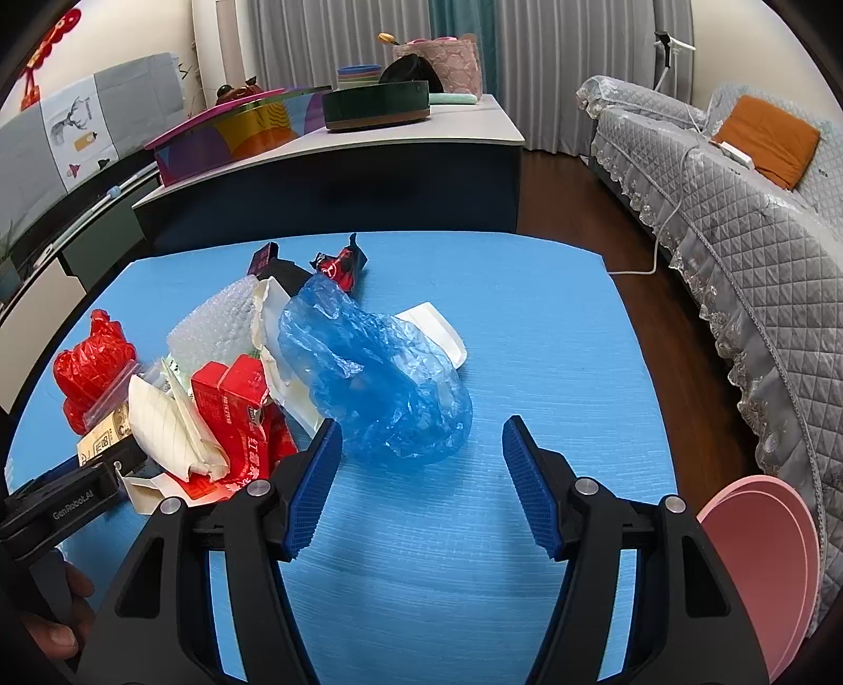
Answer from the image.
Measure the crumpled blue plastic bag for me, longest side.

around 3.9 inches

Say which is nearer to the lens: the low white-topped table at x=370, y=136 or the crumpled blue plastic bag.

the crumpled blue plastic bag

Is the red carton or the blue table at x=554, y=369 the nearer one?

the red carton

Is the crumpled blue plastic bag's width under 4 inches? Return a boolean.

true

